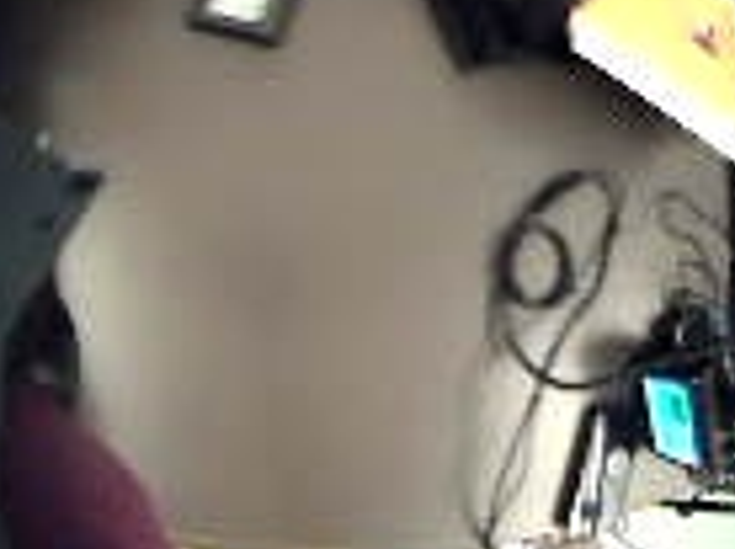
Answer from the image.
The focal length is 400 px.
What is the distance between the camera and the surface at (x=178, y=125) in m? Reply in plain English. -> Estimated at 0.314 m.
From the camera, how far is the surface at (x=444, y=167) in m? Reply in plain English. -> That's 0.356 m.
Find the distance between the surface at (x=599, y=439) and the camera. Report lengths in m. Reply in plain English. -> 0.374 m.
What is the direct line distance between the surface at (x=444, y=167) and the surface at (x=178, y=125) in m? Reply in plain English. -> 0.234 m or so.
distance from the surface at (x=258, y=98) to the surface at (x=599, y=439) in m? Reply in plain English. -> roughly 0.470 m
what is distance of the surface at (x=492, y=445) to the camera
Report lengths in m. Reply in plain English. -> It's roughly 0.366 m from the lens.
